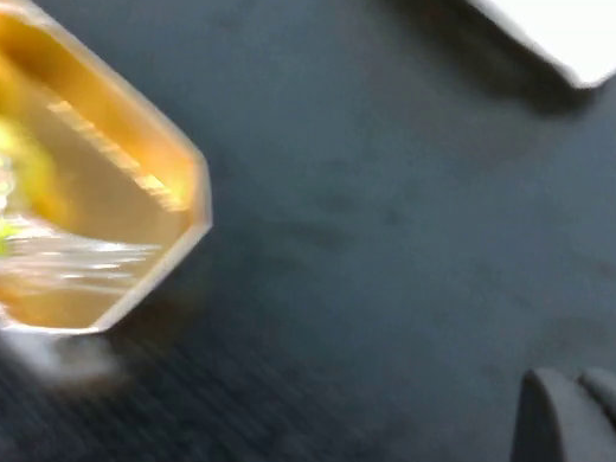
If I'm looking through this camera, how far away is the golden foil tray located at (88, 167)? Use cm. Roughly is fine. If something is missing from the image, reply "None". roughly 32 cm
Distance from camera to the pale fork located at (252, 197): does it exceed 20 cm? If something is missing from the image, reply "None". None
